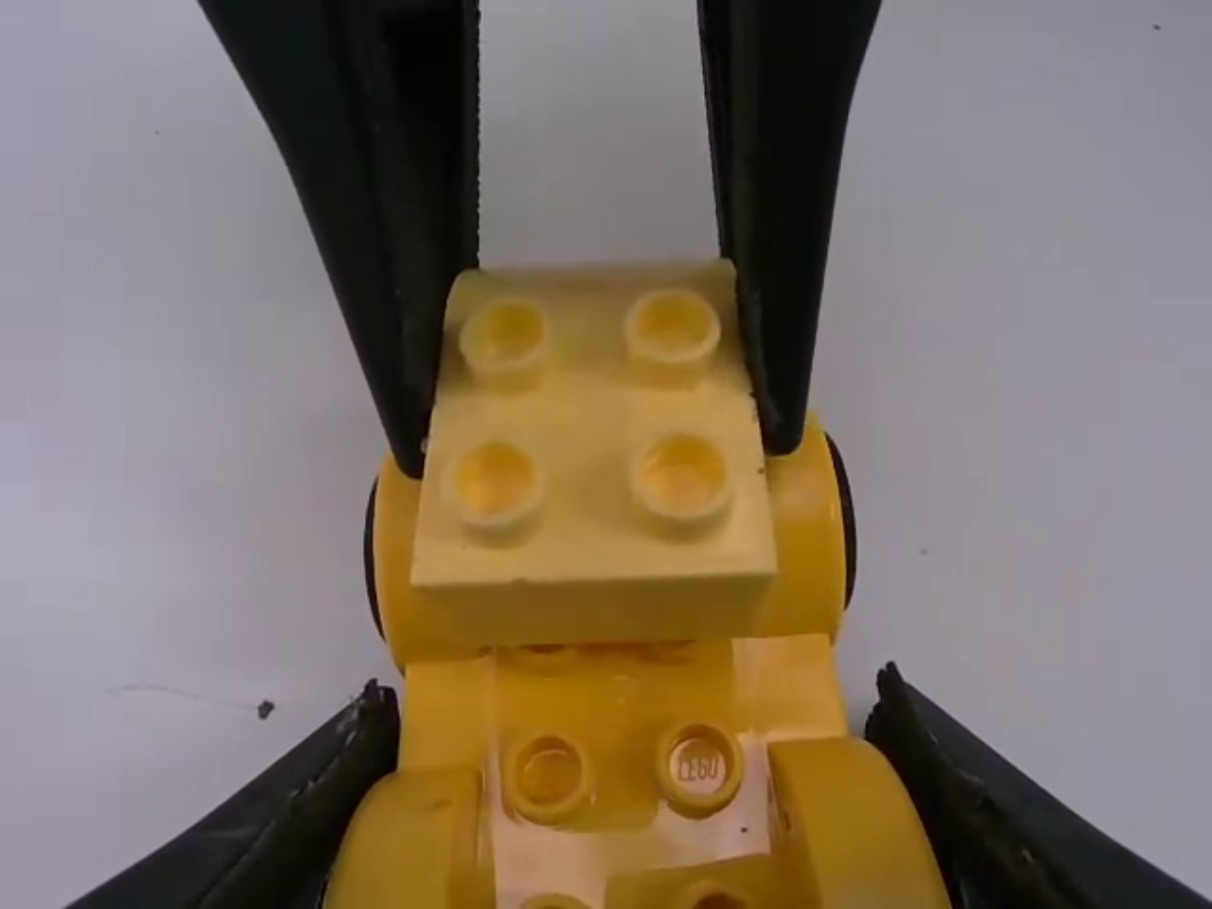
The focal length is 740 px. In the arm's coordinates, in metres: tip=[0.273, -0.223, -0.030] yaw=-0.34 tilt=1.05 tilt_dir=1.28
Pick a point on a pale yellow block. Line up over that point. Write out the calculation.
Pale yellow block: at (595, 415)
Going straight down, the gripper lands at: (626, 729)
Gap right in the picture ≈ 0.001 m
Gap up in the picture ≈ 0.022 m
Picture right, in the arm's axes = (cos(yaw), sin(yaw)) = (cos(-0.34), sin(-0.34)) = (0.943, -0.333)
Picture up, in the arm's axes = (-sin(yaw), cos(yaw)) = (0.333, 0.943)
Move = gap right × picture right + gap up × picture up = 0.001 × (0.943, -0.333) + 0.022 × (0.333, 0.943) = (0.008, 0.020) m
New position = tip + move = (0.273, -0.223) + (0.008, 0.020) = (0.281, -0.203) m
Distance to move = √(0.008² + 0.020²) = 0.022 m
Lined up to begin with (within 0.02 m)? 0.022 ≥ 0.02, so no
